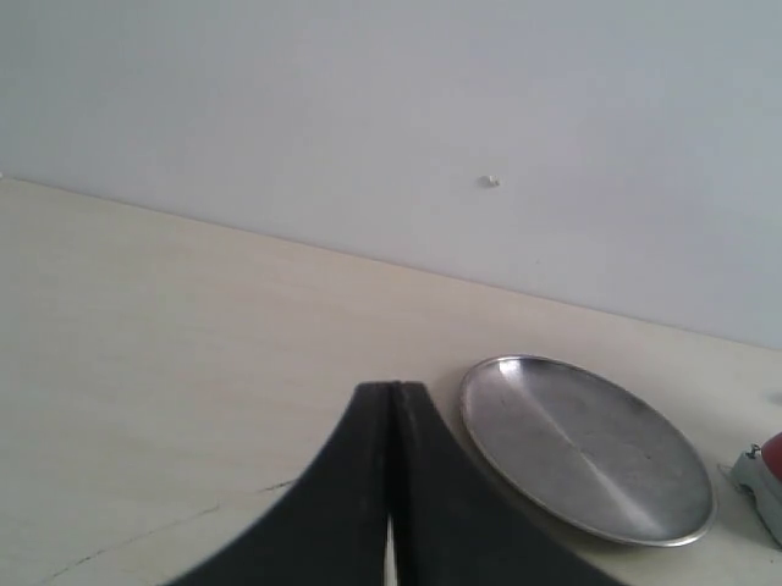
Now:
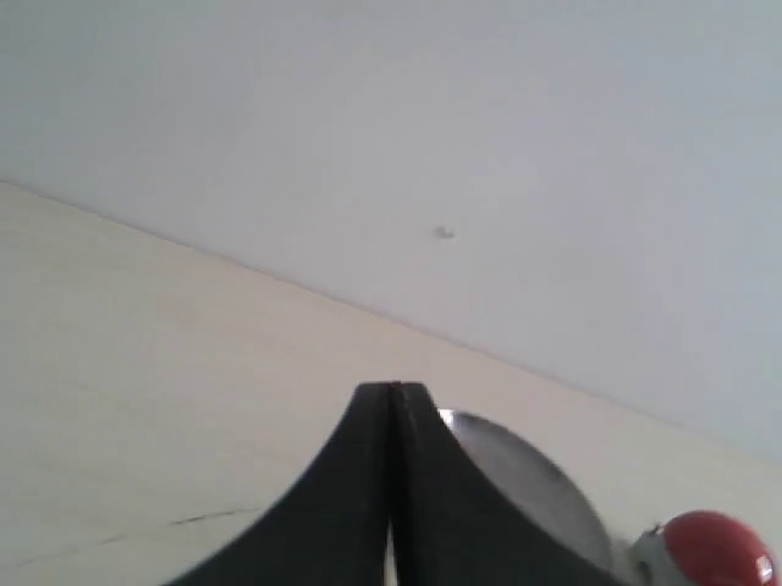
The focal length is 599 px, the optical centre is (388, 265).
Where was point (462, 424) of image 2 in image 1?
[530, 369]
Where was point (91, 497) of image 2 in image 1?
[183, 474]
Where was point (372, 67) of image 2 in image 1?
[393, 21]
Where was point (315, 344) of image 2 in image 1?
[377, 310]
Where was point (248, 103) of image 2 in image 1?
[276, 80]
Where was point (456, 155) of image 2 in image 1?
[493, 98]
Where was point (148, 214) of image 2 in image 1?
[199, 206]
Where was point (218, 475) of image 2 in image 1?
[299, 442]
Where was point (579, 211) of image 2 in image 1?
[632, 136]
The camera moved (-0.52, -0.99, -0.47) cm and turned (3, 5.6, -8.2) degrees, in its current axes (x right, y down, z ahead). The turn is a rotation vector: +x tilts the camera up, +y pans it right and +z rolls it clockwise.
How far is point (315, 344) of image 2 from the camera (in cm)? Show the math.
Match in image 1: (377, 310)
Lens distortion: small
Without the rotation = (377, 310) rotated by (-3, -5.6, 8.2) degrees = (309, 336)
Disparity in y = 336 - 344 = -8 px, too small to triangulate
Depth ~ 60.5 cm
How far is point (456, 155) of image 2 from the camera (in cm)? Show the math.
Match in image 1: (493, 98)
Lens distortion: small
Without the rotation = (493, 98) rotated by (-3, -5.6, 8.2) degrees = (453, 145)
Disparity in y = 145 - 155 = -10 px
Pixels from centre = 145 - 265 = -120 px
Depth = (focal length * move down - pixels from centre * move ahead) / disparity = (599 * (-0.99) - (-120) * (-0.47)) / (-10) = (-593.01 - 56.4) / (-10) = -649.41 / (-10) = 64.9 cm
